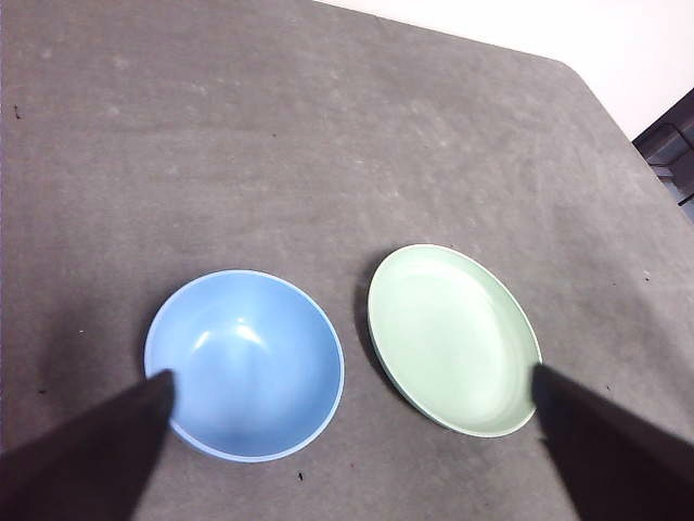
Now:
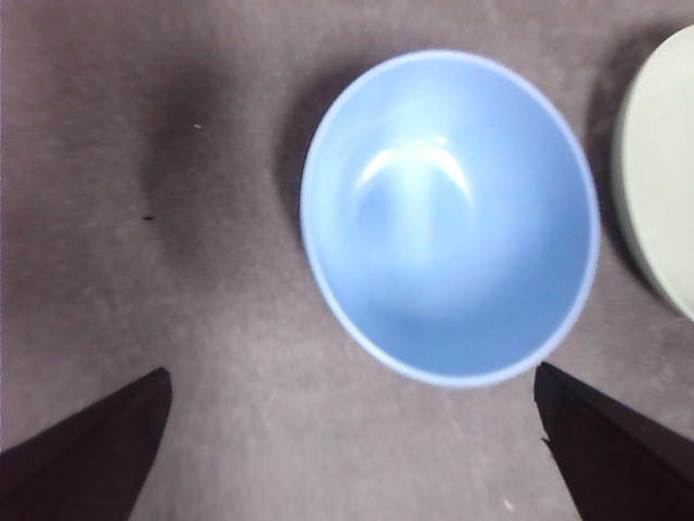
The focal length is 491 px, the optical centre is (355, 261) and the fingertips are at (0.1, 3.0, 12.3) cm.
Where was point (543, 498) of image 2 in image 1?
out of view
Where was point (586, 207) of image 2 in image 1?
[337, 356]
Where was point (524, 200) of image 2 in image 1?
[304, 353]
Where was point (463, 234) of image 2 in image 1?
[267, 379]
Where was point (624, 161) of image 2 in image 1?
[372, 329]
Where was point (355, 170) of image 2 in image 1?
[188, 345]
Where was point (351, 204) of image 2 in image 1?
[187, 364]
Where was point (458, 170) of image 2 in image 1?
[260, 340]
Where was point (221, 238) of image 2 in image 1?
[94, 400]
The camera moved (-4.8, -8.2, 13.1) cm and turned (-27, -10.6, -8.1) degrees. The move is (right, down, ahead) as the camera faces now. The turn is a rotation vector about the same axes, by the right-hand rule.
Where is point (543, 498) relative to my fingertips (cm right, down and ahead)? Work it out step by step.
Match in image 1: out of view, so can't triangulate
Depth ≈ 26.6 cm
Right of the camera = (x - centre x) · depth / focal length = (543 - 355) · 26.6 / 491 = 10.2 cm
Down from the camera = (y - centre y) · depth / focal length = (498 - 261) · 26.6 / 491 = 12.8 cm
From the fingertips = (right, down, depth) - fingertips = (10.2, 12.8, 26.6) - (0.1, 3.0, 12.3) = (10.1, 9.8, 14.3) cm
Between the fingers? no
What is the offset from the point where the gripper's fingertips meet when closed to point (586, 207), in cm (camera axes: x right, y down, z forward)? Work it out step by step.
Match in image 1: (337, 356)
Lens distortion: small
Corrected for the turn = (337, 356) rotated by (27, 10.6, 8.1) degrees = (434, 123)
Disparity in x = 434 - 586 = -152 px
Pixels from centre = 434 - 355 = 79 px
Depth = (focal length · move right - pixels from centre · move ahead) / disparity = (491 · (-4.8) - 79 · 13.1) / (-152) = (-2356.8 - 1034.9) / (-152) = -3391.7 / (-152) = 22.3 cm
Right of the camera = (x - centre x) · depth / focal length = (586 - 355) · 22.3 / 491 = 10.5 cm
Down from the camera = (y - centre y) · depth / focal length = (207 - 261) · 22.3 / 491 = -2.5 cm
From the fingertips = (right, down, depth) - fingertips = (10.5, -2.5, 22.3) - (0.1, 3.0, 12.3) = (10.4, -5.5, 10.0) cm
Between the fingers? no
